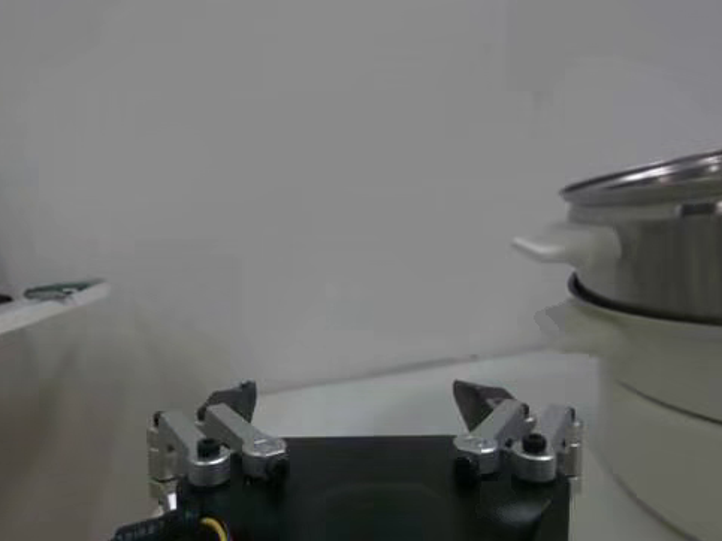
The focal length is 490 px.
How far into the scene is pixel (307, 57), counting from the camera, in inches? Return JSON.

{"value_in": 25.5}

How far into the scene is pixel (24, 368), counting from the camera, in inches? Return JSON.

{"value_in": 29.4}

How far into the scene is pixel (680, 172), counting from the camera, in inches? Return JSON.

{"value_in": 17.6}

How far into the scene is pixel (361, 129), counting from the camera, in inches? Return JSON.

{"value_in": 25.9}

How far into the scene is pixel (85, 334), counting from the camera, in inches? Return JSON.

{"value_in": 28.8}

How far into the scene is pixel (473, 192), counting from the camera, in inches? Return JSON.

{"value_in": 26.0}

